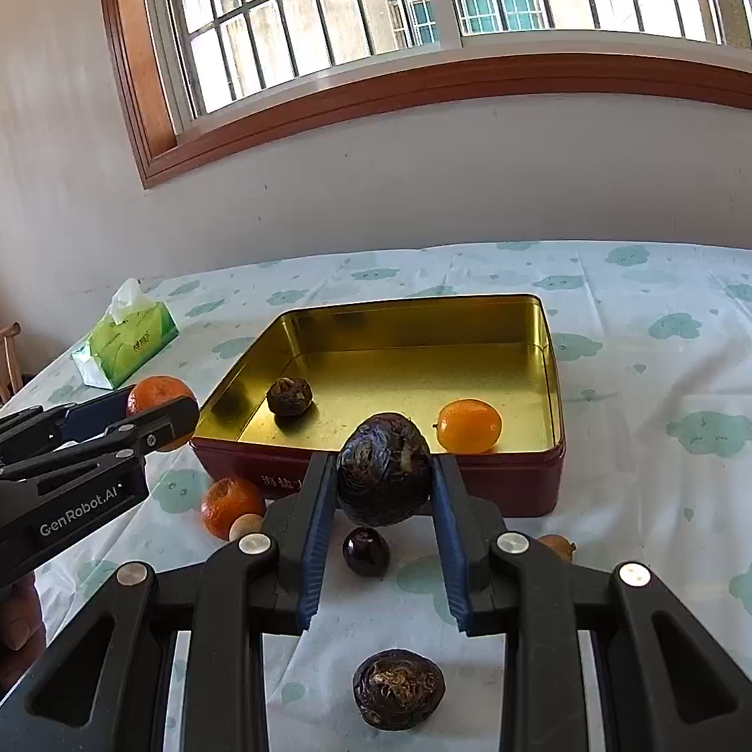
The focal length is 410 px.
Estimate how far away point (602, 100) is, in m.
0.484
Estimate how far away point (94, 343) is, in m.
0.438
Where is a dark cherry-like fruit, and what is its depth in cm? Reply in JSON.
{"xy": [365, 551], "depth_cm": 19.6}
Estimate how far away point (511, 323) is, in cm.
34.2
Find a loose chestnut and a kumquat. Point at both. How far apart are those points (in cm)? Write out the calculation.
Loose chestnut: pixel (399, 688), depth ~ 12.7 cm
Kumquat: pixel (469, 425), depth ~ 24.7 cm
Gap across the image ~ 10.2 cm
Depth gap = 24.7 - 12.7 = 12.0 cm
Total distance = sqrt(gap across the image**2 + depth gap**2) = sqrt(10.2**2 + 12.0**2) = 15.7 cm
